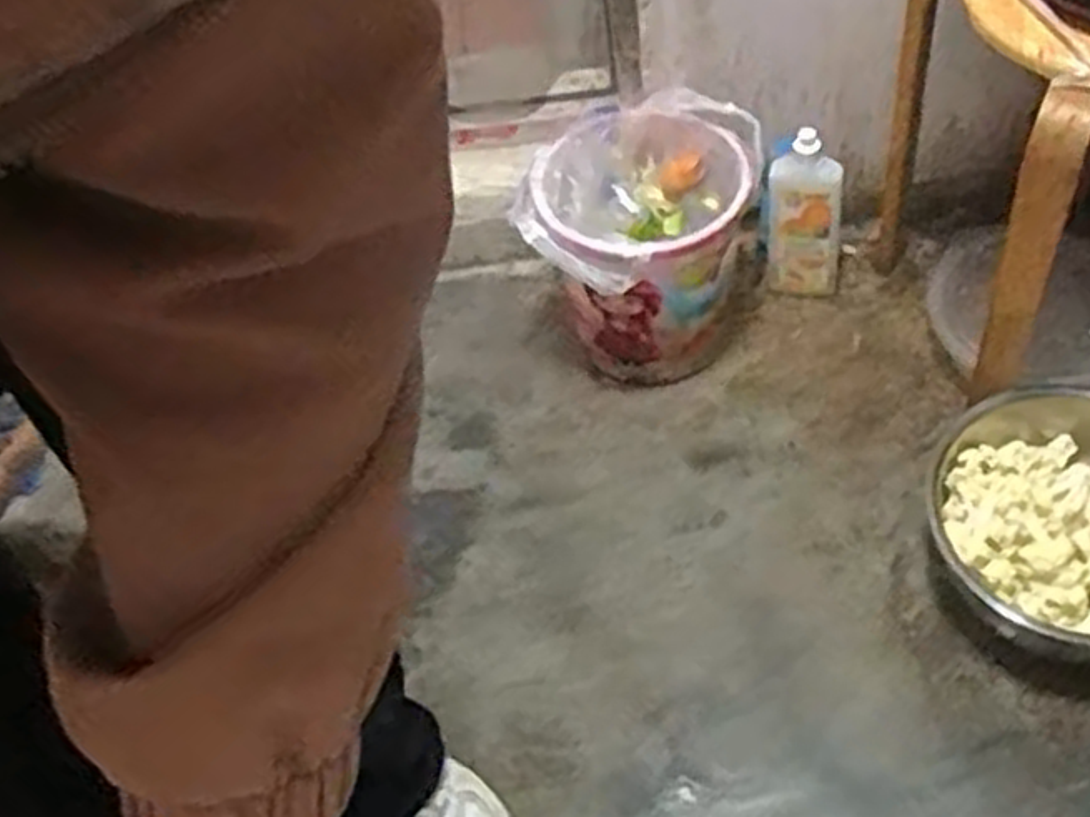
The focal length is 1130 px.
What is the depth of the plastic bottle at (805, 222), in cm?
123.3
